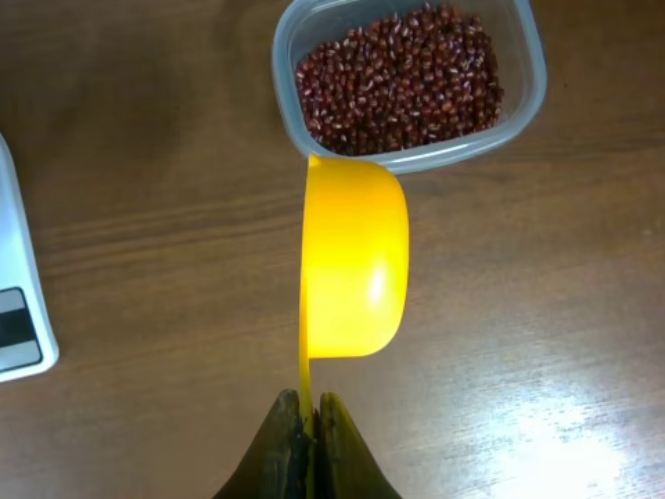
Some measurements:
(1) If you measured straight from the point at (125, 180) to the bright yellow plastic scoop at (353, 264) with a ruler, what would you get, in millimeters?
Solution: Approx. 270 millimeters
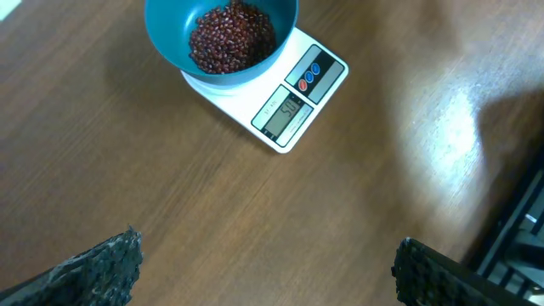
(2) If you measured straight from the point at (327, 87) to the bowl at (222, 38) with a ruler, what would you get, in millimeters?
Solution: Approx. 151 millimeters
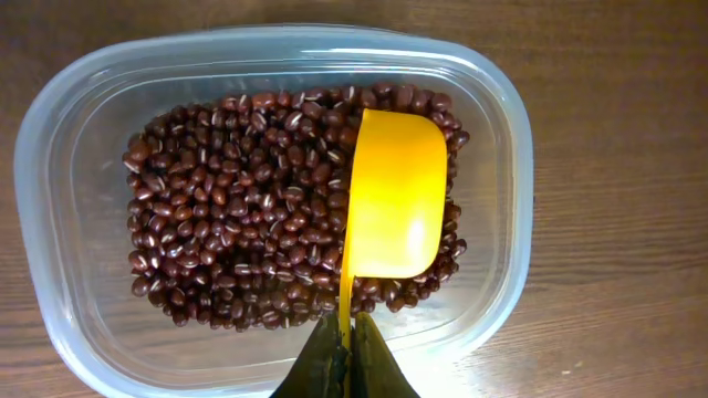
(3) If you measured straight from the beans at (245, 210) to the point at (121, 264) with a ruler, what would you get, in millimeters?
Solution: Approx. 83 millimeters
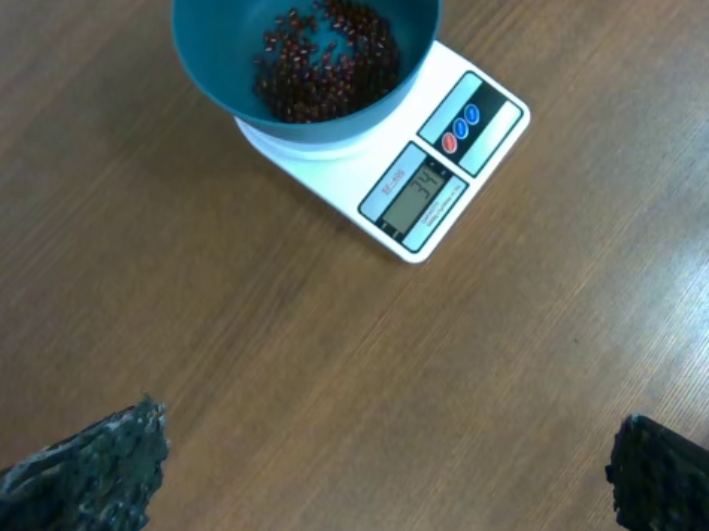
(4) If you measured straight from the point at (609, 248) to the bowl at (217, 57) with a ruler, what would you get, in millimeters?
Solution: Approx. 314 millimeters
